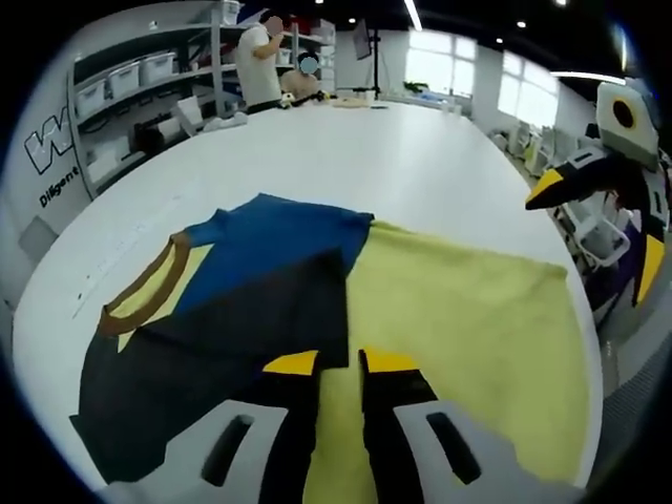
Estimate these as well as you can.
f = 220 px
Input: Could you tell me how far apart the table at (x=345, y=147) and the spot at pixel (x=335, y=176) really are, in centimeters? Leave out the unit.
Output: 14.9
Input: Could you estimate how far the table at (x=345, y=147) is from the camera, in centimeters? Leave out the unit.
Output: 40.9
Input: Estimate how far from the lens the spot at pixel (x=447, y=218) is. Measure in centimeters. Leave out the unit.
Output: 22.9
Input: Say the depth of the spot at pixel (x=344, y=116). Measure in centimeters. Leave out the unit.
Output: 73.5
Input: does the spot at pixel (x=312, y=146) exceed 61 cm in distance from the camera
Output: No.
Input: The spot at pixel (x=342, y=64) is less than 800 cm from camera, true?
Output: Yes.
